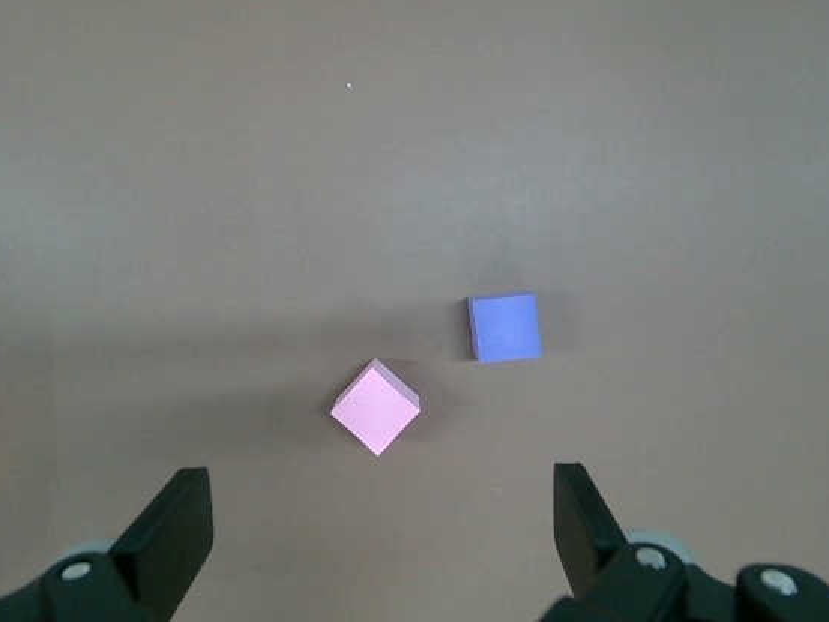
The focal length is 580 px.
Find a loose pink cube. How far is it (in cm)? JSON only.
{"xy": [376, 406], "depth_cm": 55.0}
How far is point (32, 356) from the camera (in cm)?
60.0
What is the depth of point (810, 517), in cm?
61.8
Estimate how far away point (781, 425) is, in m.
0.616
